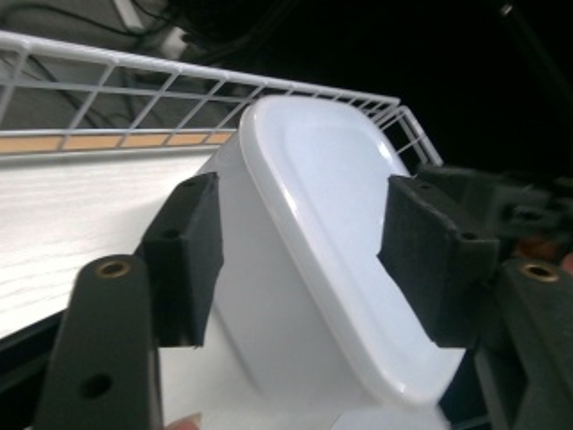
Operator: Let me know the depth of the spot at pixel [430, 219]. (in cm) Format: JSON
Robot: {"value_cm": 8.9}
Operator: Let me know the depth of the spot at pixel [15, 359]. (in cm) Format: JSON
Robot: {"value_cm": 6.5}
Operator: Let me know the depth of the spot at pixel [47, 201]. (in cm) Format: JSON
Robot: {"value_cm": 28.9}
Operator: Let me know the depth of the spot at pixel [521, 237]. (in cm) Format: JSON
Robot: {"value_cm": 24.0}
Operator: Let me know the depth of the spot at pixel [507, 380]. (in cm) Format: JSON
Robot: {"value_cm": 7.1}
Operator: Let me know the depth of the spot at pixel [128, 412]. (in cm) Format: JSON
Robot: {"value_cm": 4.5}
